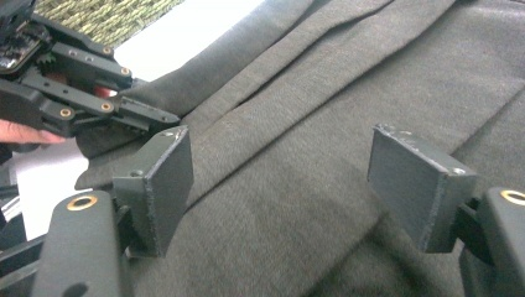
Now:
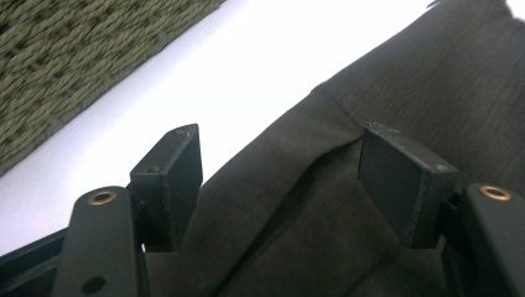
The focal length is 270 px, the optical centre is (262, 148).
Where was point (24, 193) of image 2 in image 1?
[158, 37]
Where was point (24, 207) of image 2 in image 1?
[159, 43]
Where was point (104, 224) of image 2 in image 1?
on the gripper
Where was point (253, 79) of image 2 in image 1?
out of view
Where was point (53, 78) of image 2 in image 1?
out of view
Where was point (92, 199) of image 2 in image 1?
on the gripper
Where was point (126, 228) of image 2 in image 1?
on the gripper
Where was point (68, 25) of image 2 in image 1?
out of view
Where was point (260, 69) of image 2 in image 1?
out of view
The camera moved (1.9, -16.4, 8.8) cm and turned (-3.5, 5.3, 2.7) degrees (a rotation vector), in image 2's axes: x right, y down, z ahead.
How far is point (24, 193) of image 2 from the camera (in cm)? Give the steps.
Match in image 1: (158, 37)
Lens distortion: small
Corrected for the turn = (158, 37) rotated by (3.5, -5.3, -2.7) degrees = (119, 18)
Shift in y = 18 - 193 = -175 px
Pixels from centre = 18 - 148 = -130 px
Depth = (focal length * move down - pixels from centre * move ahead) / shift = (270 * (-16.4) - (-130) * 8.8) / (-175) = (-4428 - (-1144)) / (-175) = -3284 / (-175) = 18.8 cm
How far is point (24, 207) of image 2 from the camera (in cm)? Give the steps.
Match in image 1: (159, 43)
Lens distortion: small
Corrected for the turn = (159, 43) rotated by (3.5, -5.3, -2.7) degrees = (120, 25)
Shift in y = 25 - 207 = -182 px
Pixels from centre = 25 - 148 = -123 px
Depth = (focal length * move down - pixels from centre * move ahead) / shift = (270 * (-16.4) - (-123) * 8.8) / (-182) = (-4428 - (-1082.4)) / (-182) = -3345.6 / (-182) = 18.4 cm
